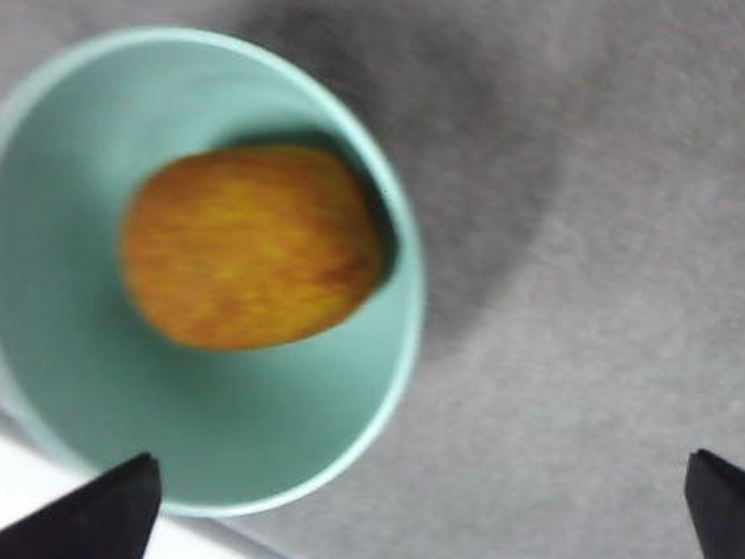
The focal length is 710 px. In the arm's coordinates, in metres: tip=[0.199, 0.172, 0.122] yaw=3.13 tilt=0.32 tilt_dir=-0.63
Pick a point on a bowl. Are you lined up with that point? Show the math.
Bowl: at (248, 431)
Spot straight below the gripper: (509, 342)
Offset right in the picture ≈ -0.069 m
Offset up in the picture ≈ -0.024 m
Picture right, in the arm's axes = (cos(yaw), sin(yaw)) = (cos(3.13), sin(3.13)) = (-1.000, 0.012)
Picture up, in the arm's axes = (-sin(yaw), cos(yaw)) = (-0.012, -1.000)
Move = offset right · picture right + offset up · picture up = -0.069 · (-1.000, 0.012) + (-0.024) · (-0.012, -1.000) = (0.069, 0.023) m
New position = tip + move = (0.199, 0.172) + (0.069, 0.023) = (0.268, 0.195) m
Length of the move = √(0.069² + 0.023²) = 0.073 m
Lined up (within 0.02 m)? 0.073 ≥ 0.02, so no
